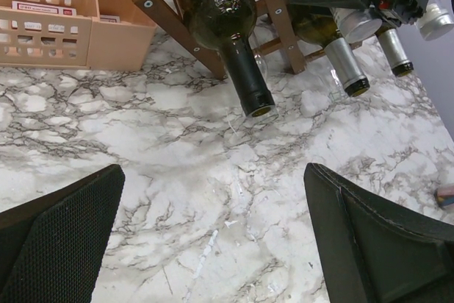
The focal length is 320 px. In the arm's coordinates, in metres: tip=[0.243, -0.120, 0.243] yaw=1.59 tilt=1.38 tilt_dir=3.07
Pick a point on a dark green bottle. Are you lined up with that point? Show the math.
Dark green bottle: pixel (215, 1)
Where the gripper would land if lowered vertically: (122, 243)
Error right in the picture ≈ 0.025 m
Error up in the picture ≈ 0.191 m
Picture right, in the arm's axes = (cos(yaw), sin(yaw)) = (cos(1.59), sin(1.59)) = (-0.019, 1.000)
Picture up, in the arm's axes = (-sin(yaw), cos(yaw)) = (-1.000, -0.019)
Move = error right · picture right + error up · picture up = 0.025 · (-0.019, 1.000) + 0.191 · (-1.000, -0.019) = (-0.191, 0.021) m
New position = tip + move = (0.243, -0.120) + (-0.191, 0.021) = (0.052, -0.099) m
Distance to move = √((-0.191)² + 0.021²) = 0.192 m
Lined up (within 0.02 m)? 0.192 ≥ 0.02, so no
